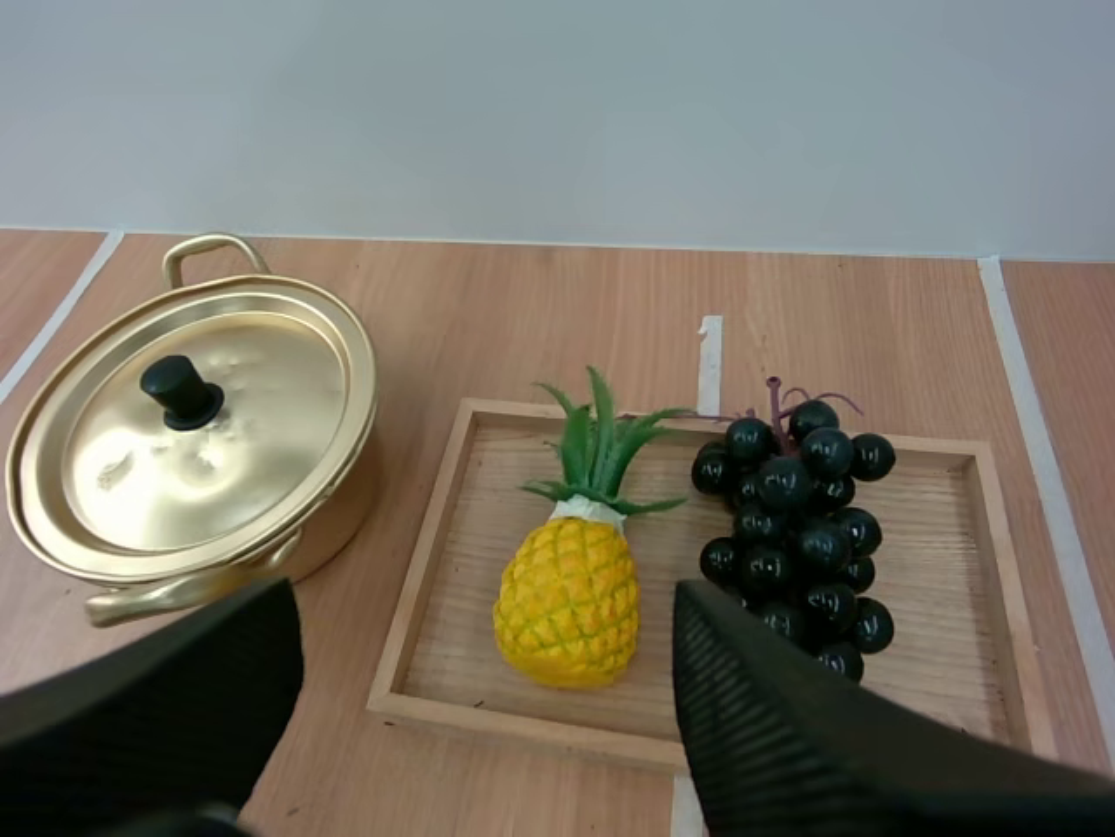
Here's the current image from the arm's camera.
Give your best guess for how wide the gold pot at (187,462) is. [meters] 0.161 meters.
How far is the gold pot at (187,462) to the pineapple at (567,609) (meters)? 0.178 meters.
